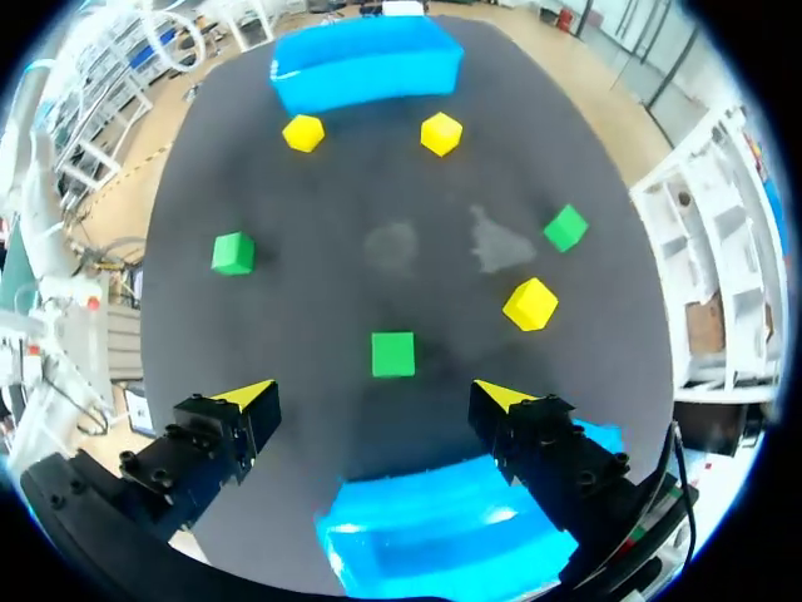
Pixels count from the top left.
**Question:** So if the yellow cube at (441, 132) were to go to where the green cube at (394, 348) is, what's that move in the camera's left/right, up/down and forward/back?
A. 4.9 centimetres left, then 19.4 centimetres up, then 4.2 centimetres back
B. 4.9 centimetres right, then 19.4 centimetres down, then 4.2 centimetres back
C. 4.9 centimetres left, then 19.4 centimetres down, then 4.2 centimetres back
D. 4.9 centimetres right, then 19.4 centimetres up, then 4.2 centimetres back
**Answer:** C

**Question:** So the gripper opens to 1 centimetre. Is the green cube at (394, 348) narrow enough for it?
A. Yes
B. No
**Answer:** B

